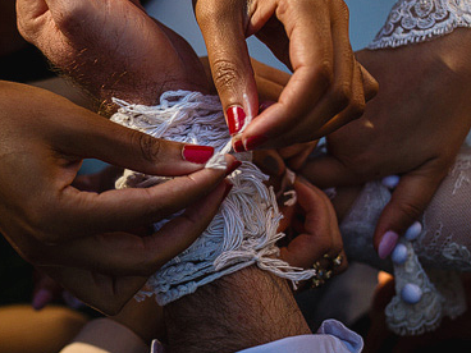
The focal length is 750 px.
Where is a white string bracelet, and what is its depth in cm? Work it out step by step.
Pixel: (237, 210)
Edge pixels: (165, 92), (239, 269)
Apparent span = sqrt((239 - 165)^2 + (269 - 92)^2) = 192 px
Real span: about 8.7 cm
Depth = focal length * real span / apparent span = 750 * 8.7 / 192 = 34.0 cm
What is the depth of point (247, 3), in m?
0.327
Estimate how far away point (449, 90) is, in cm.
39.4
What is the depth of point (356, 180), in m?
0.408
